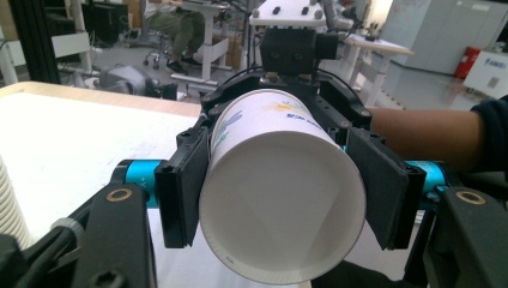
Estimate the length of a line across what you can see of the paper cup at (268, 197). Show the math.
Real size ≈ 5.1 cm
Endpoints: (211, 247), (332, 142)
Apparent size = √((332 − 211)² + (247 − 142)²) = 160 px
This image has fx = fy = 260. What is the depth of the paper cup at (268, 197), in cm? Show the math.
Depth = focal length × real size / apparent size = 260 × 5.1 / 160 = 8.3 cm
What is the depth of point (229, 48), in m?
3.268
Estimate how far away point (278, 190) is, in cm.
8.3
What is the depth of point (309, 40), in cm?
18.7
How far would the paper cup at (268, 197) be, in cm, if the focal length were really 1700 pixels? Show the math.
Depth = focal length × real size / apparent size = 1700 × 5.1 / 160 = 54.2 cm
